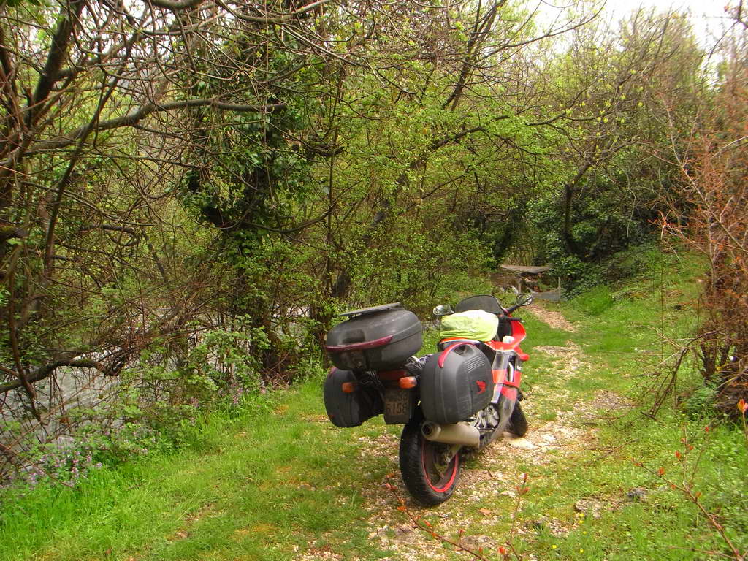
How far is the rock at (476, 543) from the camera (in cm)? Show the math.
Edges: (461, 542), (496, 542)
Physical span ~ 22.5 cm
Span in pixels = 496 - 461 = 35 px
Focal length ~ 540 px
Depth = focal length * physical span / span in pixels = 540 * 22.5 / 35 = 347.1 cm
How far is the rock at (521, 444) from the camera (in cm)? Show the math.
Edges: (506, 441), (536, 445)
Physical span ~ 28.6 cm
Span in pixels = sqrt((536 - 506)**2 + (445 - 441)**2) = 30 px
Depth = focal length * physical span / span in pixels = 540 * 28.6 / 30 = 514.8 cm
